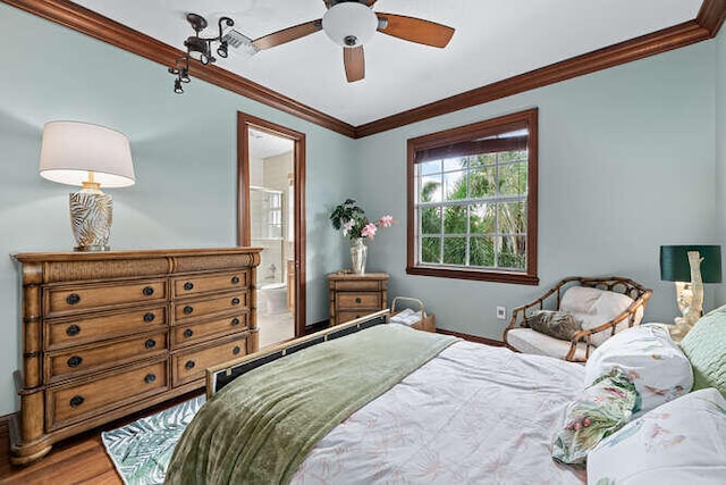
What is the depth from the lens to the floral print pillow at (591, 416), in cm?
93.0
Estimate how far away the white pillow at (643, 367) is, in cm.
103.6
